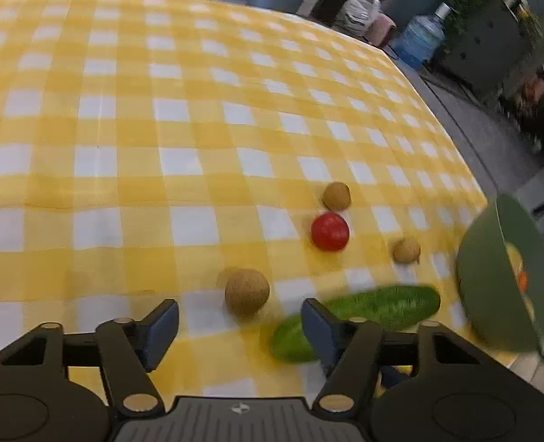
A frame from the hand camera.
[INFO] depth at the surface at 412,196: 35.8 centimetres
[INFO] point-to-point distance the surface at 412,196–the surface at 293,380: 25.6 centimetres
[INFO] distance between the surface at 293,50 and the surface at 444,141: 29.6 centimetres
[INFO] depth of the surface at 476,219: 31.9 centimetres
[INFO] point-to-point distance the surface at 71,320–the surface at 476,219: 37.7 centimetres
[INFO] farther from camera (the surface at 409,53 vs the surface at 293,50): the surface at 409,53
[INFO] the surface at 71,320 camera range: 14.8 centimetres
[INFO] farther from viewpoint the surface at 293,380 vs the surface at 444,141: the surface at 444,141
